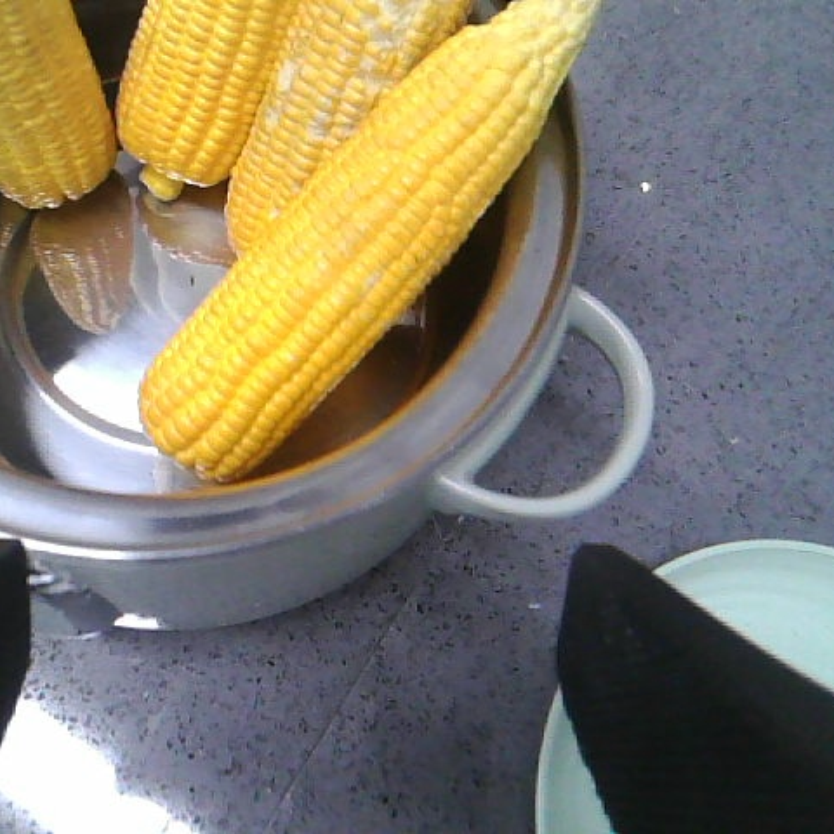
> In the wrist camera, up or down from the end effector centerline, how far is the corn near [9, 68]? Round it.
3 in up.
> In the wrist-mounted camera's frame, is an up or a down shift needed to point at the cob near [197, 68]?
Up.
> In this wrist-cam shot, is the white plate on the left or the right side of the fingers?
Right.
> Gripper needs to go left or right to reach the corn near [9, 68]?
Left.
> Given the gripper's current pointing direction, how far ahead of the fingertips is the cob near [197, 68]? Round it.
8 in.
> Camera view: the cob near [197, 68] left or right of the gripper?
Left.
